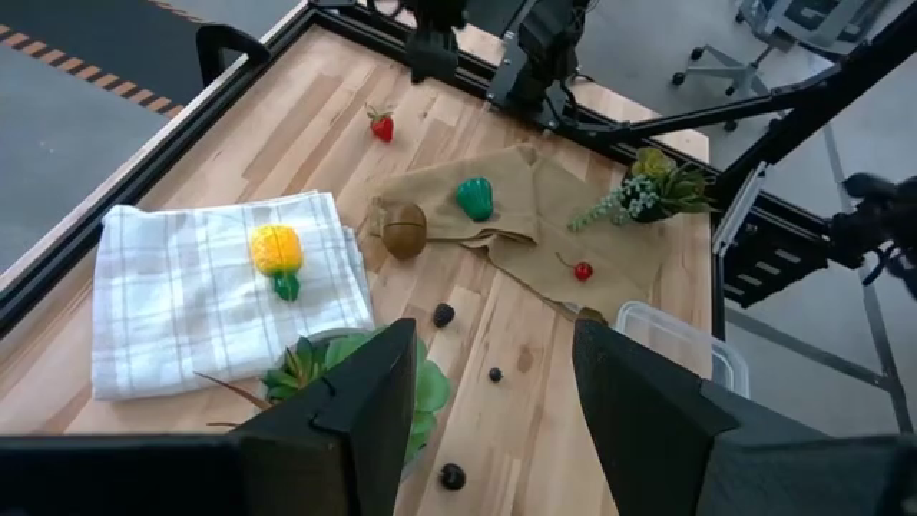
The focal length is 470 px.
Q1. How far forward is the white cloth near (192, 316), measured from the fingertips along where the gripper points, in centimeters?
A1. 30.3cm.

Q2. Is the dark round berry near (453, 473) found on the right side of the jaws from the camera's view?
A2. No

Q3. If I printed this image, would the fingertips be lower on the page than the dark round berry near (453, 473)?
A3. No.

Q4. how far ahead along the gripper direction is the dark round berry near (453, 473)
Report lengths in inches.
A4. Around 10.0in to go.

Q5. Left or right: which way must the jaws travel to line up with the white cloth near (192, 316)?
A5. That's left.

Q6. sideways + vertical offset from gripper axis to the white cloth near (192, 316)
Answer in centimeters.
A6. Go 27.1cm to the left and 14.5cm down.

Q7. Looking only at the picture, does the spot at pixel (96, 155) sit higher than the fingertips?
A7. Yes.

